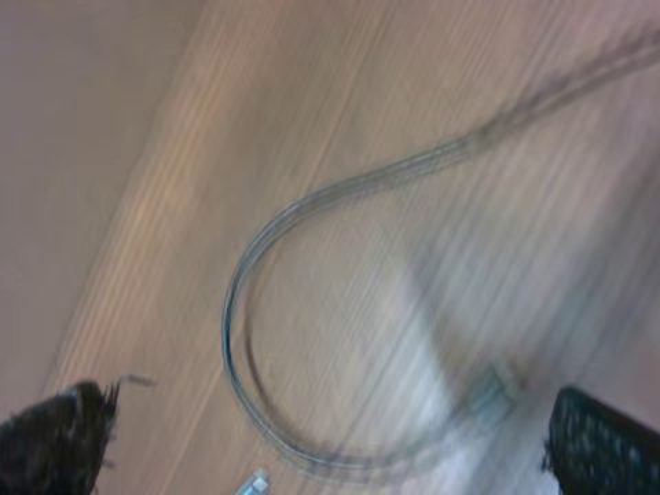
Q: How far away from the viewer does point (x=289, y=161) sit in m? Number only.
A: 0.294
Q: depth check: point (x=30, y=216) vs point (x=483, y=189), which is farther
A: point (x=30, y=216)
Q: Between point (x=483, y=189) and point (x=613, y=136), how far is it in m? Number only.
A: 0.063
Q: How far is point (x=552, y=286) from where the picture was taken in m? Number only.
A: 0.208
Q: what depth is point (x=506, y=43) at
[m] Number only.
A: 0.235
Q: Point (x=613, y=136) is it farther from camera than point (x=382, y=415)? Answer yes or no.
A: No
Q: Work out how far point (x=506, y=43) is from point (x=552, y=286). [m] Number only.
A: 0.131
Q: Any idea how far point (x=289, y=161) is from point (x=30, y=216) in m? Number only.
A: 0.195
